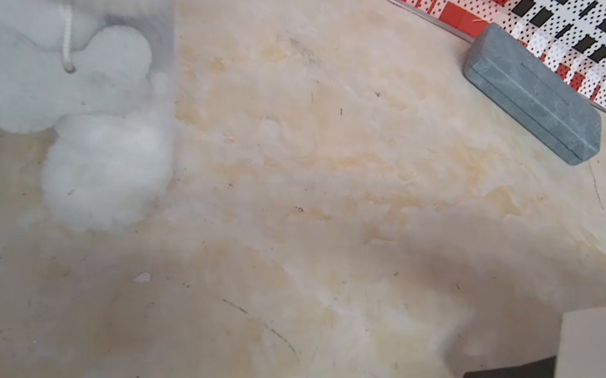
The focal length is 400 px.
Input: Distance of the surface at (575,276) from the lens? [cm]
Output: 34.3
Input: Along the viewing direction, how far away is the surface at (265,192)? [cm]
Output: 26.0
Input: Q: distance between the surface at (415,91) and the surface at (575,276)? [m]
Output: 0.212
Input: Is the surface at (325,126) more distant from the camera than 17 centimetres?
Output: yes
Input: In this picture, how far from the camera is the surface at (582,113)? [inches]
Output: 16.3
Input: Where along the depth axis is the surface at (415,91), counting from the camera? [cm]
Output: 37.3
